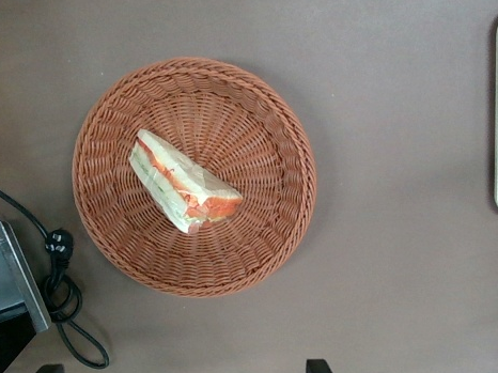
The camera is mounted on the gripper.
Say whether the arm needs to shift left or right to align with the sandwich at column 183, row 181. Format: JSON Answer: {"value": "left"}
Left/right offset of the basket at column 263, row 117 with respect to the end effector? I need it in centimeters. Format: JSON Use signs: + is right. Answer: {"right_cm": 3.7}
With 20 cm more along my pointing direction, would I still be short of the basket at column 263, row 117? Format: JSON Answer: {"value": true}
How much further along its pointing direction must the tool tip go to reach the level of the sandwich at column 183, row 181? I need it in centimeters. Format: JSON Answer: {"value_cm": 29.3}
